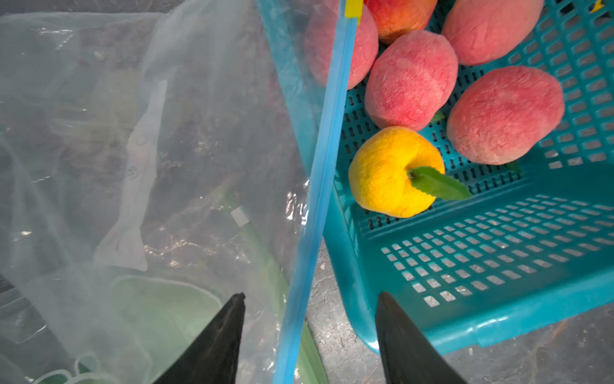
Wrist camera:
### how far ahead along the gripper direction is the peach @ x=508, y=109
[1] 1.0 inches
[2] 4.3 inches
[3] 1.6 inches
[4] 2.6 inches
2

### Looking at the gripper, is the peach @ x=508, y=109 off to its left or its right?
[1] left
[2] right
2

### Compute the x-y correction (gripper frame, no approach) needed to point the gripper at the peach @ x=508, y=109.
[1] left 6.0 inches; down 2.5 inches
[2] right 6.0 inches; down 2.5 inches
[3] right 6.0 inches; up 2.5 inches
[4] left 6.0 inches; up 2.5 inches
3

